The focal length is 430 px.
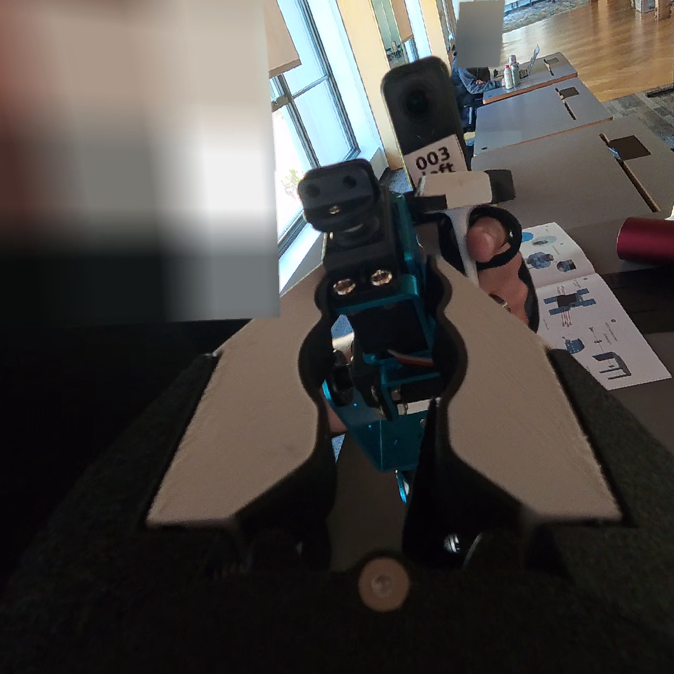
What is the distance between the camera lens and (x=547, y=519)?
2.41 inches

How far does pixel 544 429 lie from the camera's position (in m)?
0.073

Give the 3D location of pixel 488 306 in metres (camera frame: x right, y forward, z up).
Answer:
(0.039, 0.104, 0.008)

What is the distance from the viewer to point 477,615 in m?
0.050

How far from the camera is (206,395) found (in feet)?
0.287

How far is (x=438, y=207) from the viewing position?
0.158 meters

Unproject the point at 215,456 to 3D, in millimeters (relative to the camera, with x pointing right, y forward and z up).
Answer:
(-19, 76, -19)

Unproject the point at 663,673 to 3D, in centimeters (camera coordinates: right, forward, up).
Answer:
(3.4, 4.3, -3.4)

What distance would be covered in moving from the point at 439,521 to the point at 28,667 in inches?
5.65

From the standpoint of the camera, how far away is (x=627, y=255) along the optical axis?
541 millimetres

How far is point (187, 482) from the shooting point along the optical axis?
73 mm

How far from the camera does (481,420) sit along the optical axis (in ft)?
0.249

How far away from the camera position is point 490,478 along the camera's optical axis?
6.7 cm

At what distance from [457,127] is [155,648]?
296mm

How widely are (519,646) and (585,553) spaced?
18 mm
